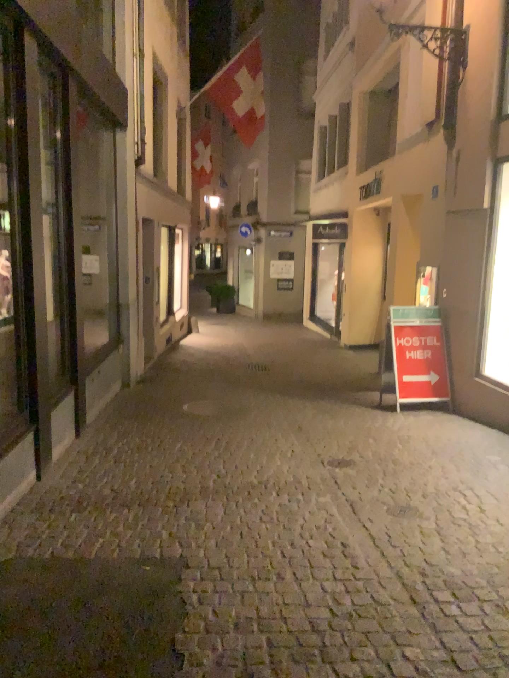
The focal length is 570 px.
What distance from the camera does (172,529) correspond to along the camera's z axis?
327 cm

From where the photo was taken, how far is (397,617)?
8.23ft

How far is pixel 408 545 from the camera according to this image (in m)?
3.19

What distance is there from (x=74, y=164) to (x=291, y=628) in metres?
4.01

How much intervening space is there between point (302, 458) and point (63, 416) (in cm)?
201

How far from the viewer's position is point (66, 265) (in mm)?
4746

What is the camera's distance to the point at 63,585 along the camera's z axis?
8.71 feet

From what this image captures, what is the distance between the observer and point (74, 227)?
486cm

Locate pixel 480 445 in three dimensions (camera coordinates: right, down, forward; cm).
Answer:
(196, 98, 491)

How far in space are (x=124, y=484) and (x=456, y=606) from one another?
225cm

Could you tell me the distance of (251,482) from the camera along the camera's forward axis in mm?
4090

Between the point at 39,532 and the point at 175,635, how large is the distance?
1.23 meters

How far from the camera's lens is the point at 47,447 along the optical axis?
4.26 metres

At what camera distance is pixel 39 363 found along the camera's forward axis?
403cm

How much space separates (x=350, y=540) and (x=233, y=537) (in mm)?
666

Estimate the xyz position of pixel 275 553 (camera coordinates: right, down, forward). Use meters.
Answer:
(0.12, 1.19, 3.04)

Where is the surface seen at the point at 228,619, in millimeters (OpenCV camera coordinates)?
(-109, 1237, 2430)
